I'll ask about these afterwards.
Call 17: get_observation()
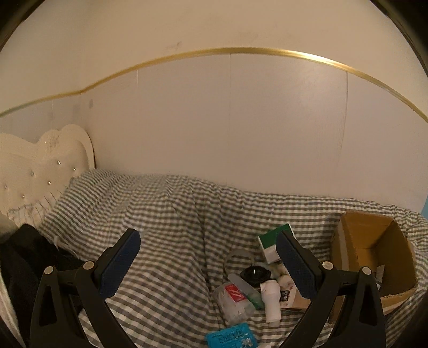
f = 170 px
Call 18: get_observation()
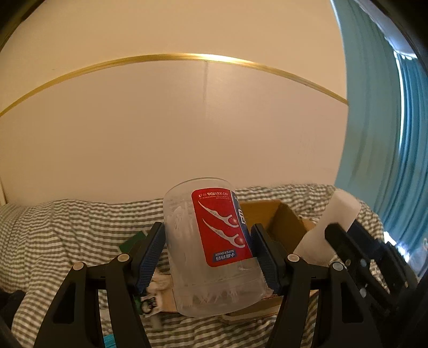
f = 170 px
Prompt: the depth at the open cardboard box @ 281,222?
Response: 0.395 m

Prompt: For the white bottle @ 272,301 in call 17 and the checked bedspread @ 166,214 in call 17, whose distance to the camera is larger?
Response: the checked bedspread

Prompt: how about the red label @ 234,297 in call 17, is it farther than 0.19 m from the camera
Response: yep

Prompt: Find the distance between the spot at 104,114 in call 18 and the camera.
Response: 0.359 m

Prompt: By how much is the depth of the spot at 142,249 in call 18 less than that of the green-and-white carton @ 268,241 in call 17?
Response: 0.257 m

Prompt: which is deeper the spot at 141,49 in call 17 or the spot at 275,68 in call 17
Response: the spot at 141,49 in call 17

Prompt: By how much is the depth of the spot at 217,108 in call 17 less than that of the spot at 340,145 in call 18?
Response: 0.103 m

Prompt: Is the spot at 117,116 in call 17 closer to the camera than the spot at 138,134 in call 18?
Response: nope

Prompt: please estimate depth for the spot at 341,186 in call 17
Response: 0.410 m

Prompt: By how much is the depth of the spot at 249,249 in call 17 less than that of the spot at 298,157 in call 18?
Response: 0.142 m

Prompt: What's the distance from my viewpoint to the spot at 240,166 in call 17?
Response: 0.508 m

